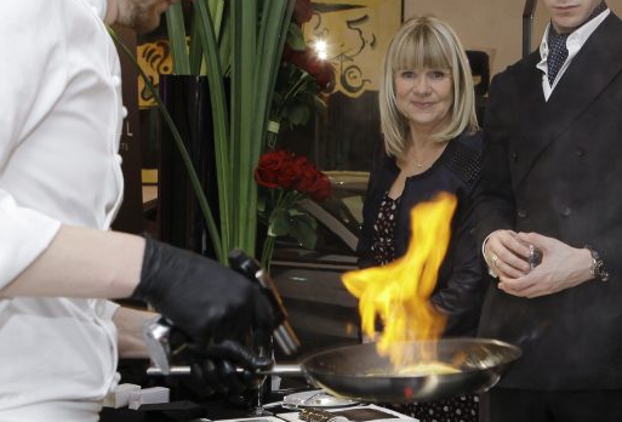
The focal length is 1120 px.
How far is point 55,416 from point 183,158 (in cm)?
118

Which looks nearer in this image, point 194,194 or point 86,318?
point 86,318

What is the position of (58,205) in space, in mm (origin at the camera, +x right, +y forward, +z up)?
(-294, 1320, 7)

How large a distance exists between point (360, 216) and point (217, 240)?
2.01 meters

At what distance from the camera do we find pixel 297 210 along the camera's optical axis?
8.42 ft

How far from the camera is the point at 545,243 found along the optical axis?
2.33 m

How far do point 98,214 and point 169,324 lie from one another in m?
0.22

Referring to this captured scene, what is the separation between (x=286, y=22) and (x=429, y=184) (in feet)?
2.10

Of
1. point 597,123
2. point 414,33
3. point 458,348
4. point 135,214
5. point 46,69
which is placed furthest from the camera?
point 135,214

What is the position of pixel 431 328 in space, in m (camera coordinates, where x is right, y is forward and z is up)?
(0.23, 2.19, -0.23)

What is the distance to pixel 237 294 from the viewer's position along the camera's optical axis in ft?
3.92

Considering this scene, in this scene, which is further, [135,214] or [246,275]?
[135,214]

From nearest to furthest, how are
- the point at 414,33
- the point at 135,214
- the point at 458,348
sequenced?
the point at 458,348
the point at 414,33
the point at 135,214

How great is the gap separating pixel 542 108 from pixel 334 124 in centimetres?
562

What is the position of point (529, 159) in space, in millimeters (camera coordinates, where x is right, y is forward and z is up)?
(495, 2516, 117)

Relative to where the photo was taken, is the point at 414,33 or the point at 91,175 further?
the point at 414,33

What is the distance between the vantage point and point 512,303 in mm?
2503

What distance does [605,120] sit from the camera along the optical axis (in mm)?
2415

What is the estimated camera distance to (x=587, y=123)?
7.97 feet

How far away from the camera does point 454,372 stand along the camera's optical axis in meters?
1.60

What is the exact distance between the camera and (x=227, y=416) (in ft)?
7.83

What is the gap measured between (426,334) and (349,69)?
613 centimetres

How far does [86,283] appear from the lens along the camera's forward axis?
3.78 ft
